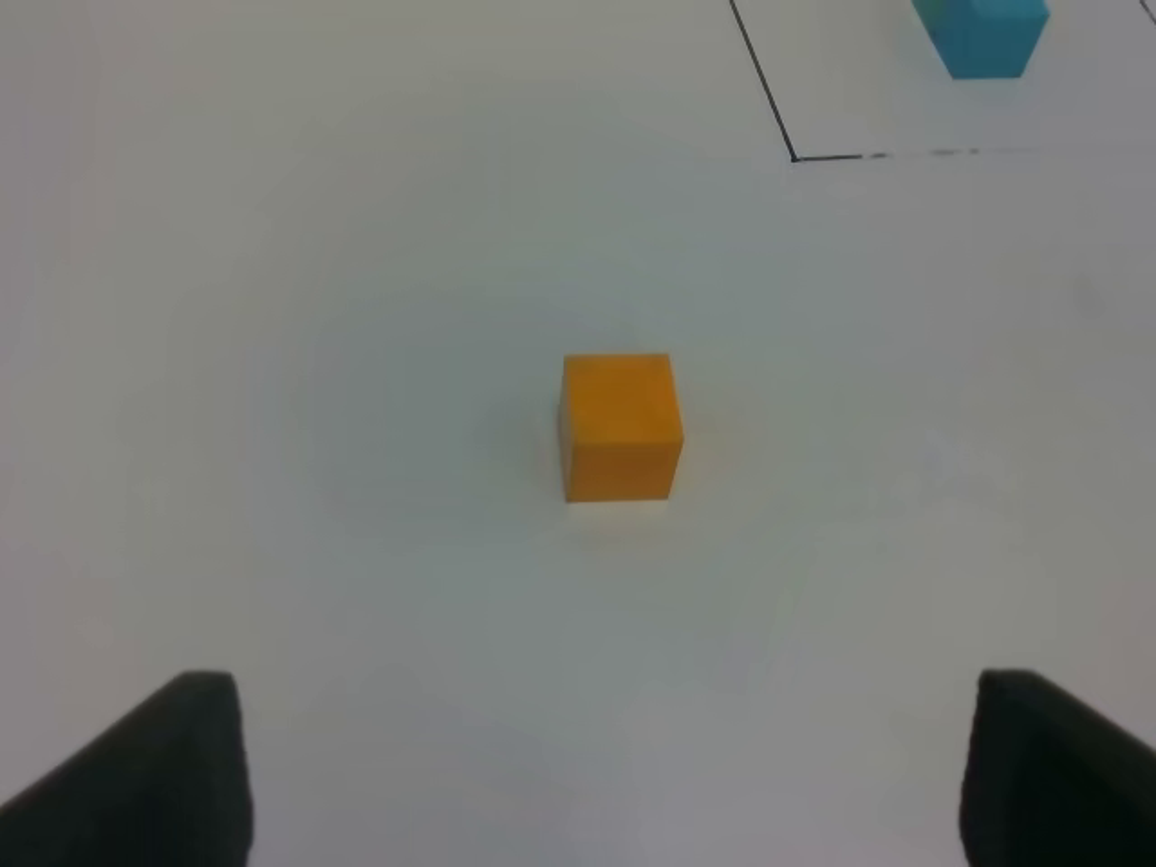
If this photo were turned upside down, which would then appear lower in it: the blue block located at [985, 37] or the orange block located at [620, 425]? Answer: The blue block
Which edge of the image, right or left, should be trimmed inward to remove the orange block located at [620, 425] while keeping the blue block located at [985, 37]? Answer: Left
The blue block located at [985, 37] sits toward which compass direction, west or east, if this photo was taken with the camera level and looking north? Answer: East
